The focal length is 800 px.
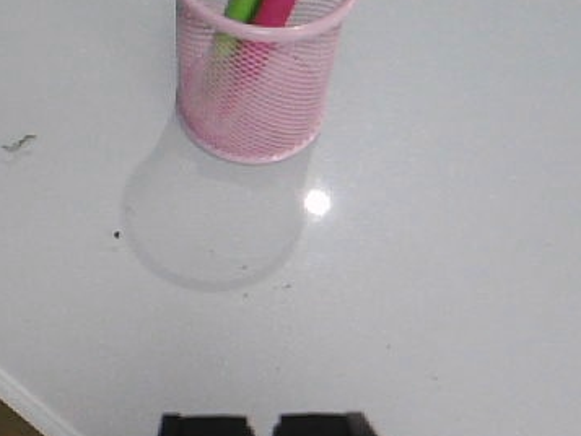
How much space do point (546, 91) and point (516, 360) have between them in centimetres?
16.8

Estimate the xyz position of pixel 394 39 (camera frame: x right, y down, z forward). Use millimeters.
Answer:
(60, -103, 477)

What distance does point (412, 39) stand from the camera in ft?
1.571

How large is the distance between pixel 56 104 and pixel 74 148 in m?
0.030

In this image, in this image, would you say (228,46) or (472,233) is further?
(472,233)

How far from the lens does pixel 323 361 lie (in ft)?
1.216

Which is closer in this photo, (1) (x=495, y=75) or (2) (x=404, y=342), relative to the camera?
(2) (x=404, y=342)

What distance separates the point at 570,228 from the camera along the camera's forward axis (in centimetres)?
42.4

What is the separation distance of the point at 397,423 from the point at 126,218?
164 mm

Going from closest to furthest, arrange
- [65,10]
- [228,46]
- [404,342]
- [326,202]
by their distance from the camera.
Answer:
[228,46] < [404,342] < [326,202] < [65,10]

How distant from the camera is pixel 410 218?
41.6cm

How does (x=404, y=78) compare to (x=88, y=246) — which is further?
(x=404, y=78)

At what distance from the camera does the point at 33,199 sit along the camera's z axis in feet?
1.304

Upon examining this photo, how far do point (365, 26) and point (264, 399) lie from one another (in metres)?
0.235

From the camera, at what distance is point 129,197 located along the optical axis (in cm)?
40.4

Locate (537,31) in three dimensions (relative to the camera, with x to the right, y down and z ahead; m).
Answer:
(0.146, -0.110, 0.492)

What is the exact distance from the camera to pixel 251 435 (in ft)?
0.351

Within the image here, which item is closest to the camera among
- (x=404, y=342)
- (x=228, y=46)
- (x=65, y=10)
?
(x=228, y=46)

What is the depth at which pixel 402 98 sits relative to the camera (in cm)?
45.6

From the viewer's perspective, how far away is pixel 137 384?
355 millimetres

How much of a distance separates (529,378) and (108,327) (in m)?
0.198

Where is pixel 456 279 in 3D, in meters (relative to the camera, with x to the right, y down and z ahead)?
(0.082, 0.030, 0.401)

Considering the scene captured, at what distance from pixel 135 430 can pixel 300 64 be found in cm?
17.8
